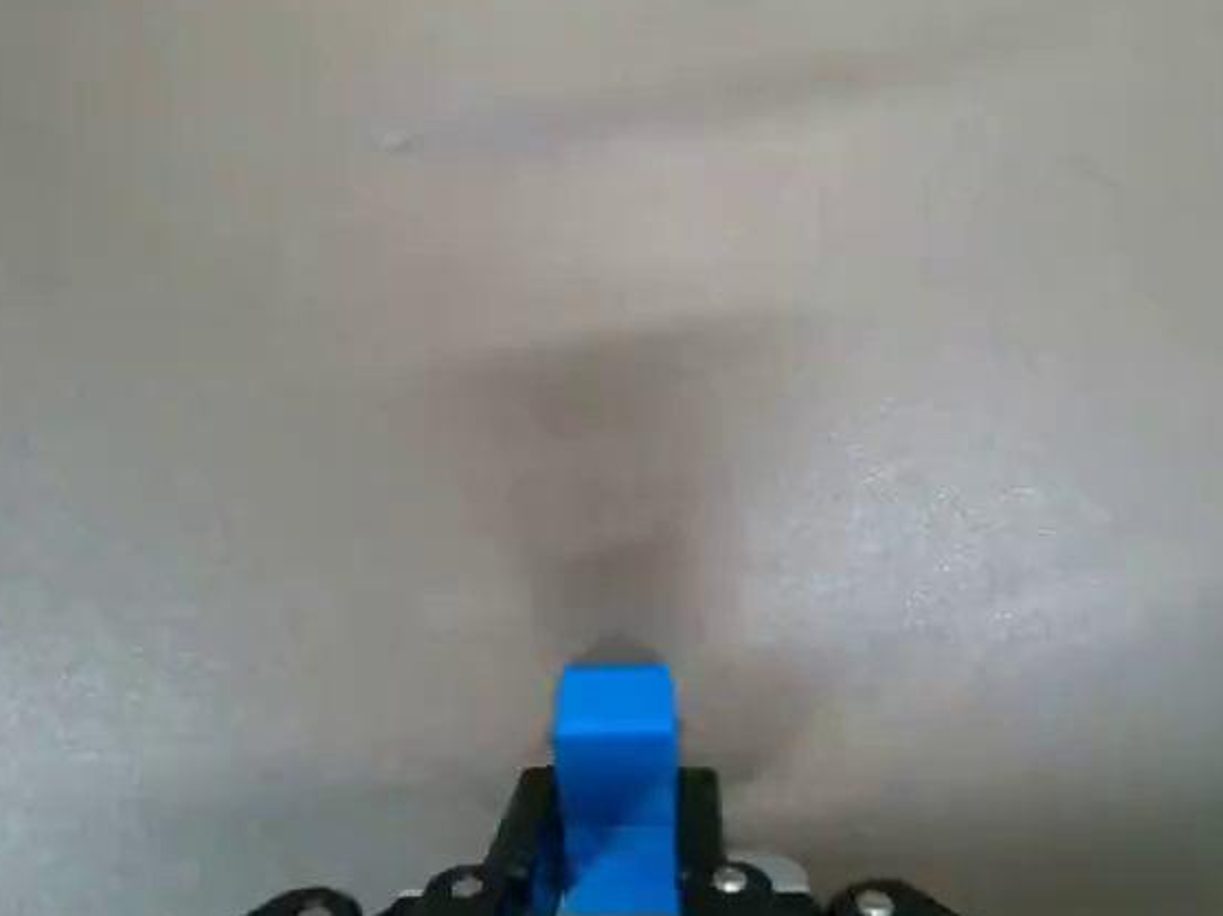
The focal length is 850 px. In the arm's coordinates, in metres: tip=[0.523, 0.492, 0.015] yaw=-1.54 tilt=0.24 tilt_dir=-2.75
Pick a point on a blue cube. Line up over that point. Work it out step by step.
Blue cube: at (620, 778)
Going straight down, the gripper lands at: (626, 804)
Gap right in the picture ~ -0.001 m
Gap up in the picture ~ 0.014 m
Picture right, in the arm's axes = (cos(yaw), sin(yaw)) = (cos(-1.54), sin(-1.54)) = (0.031, -1.000)
Picture up, in the arm's axes = (-sin(yaw), cos(yaw)) = (1.000, 0.031)
Move = gap right * picture right + gap up * picture up = -0.001 * (0.031, -1.000) + 0.014 * (1.000, 0.031) = (0.014, 0.001) m
New position = tip + move = (0.523, 0.492) + (0.014, 0.001) = (0.537, 0.493) m
Length of the move = sqrt(0.014**2 + 0.001**2) = 0.014 m
Lined up already (within 0.02 m)? 0.014 < 0.02, so yes
